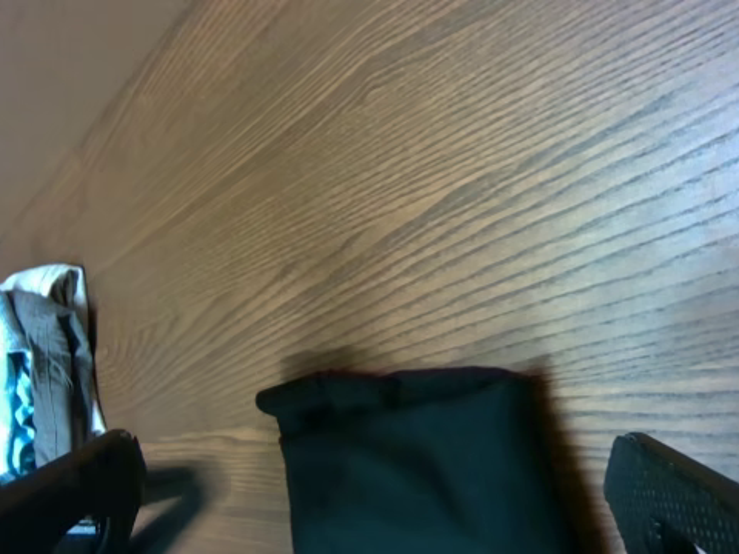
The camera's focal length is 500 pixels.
Q1. In the direction the fingers point, how far is the dark cloth seen at 421,476 ahead of the jaws? No need to be exact.
A1. Measured along the approach axis, the fingertips are short of the dark cloth seen at 421,476 by 13 centimeters.

Q2. In the wrist cam view, is the dark cloth seen at 421,476 up or down from where the gripper points, and by how much? No need to be exact.
A2. The up/down offset of the dark cloth seen at 421,476 from the tool axis, in the tool frame, is 14 centimeters down.

Q3. Left of the end effector or right of it, where's the dark cloth seen at 421,476?
A3. To line up with the dark cloth seen at 421,476, the gripper must shift right.

